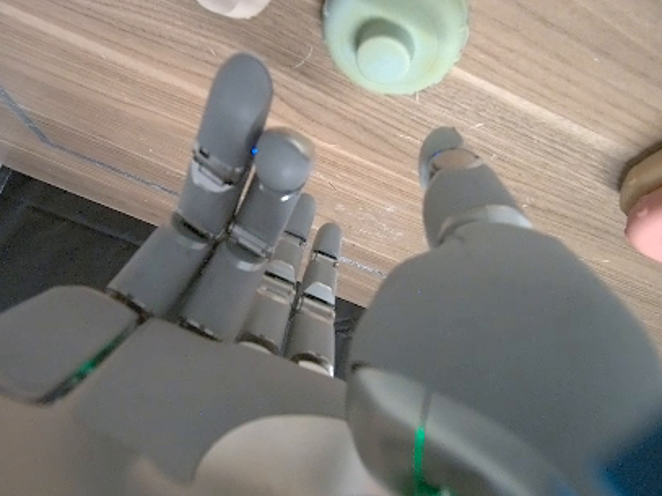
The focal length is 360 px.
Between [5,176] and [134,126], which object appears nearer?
[134,126]

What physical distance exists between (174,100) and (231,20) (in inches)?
4.44

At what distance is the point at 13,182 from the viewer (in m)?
0.667

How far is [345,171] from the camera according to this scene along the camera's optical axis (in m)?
0.315

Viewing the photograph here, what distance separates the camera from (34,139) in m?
0.462

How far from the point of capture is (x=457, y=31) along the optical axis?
6.38 inches

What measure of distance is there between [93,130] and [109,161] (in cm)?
8.0

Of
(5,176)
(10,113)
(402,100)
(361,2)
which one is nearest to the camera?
(361,2)

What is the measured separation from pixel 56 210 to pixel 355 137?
700mm

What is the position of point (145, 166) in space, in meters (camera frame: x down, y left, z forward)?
(-0.094, 0.233, 0.433)

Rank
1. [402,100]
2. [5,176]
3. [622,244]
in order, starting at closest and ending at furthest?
[402,100]
[622,244]
[5,176]

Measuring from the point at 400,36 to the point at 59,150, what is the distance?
1.711ft

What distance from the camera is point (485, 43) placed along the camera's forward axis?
0.590ft

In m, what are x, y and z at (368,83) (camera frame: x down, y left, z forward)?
(-0.078, -0.018, 0.192)

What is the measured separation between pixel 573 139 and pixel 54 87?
419 mm

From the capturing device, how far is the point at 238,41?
0.216 m

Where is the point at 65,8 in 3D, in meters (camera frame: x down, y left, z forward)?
(-0.148, 0.177, 0.226)

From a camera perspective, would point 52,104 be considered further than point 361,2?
Yes

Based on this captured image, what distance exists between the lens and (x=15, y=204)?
2.161 feet

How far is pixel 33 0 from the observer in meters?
0.226

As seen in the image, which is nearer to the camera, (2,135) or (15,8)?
(15,8)

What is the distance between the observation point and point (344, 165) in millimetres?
306

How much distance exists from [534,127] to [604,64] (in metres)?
0.045
